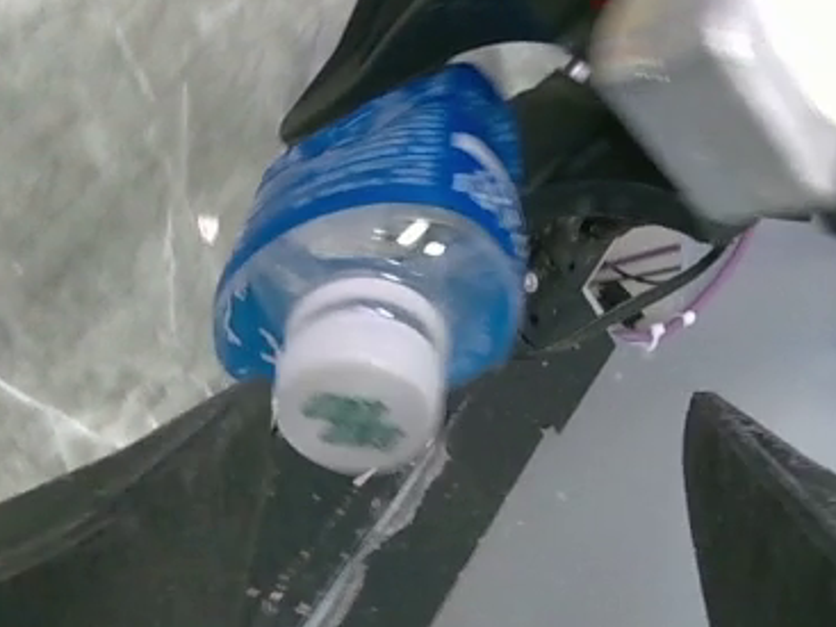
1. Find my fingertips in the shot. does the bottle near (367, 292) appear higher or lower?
Higher
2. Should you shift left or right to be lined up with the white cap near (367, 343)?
Left
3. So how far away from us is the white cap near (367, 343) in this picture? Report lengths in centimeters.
About 15.6 centimetres
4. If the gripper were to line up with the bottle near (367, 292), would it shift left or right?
Left
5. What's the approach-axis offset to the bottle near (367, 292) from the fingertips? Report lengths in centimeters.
About 2.4 centimetres
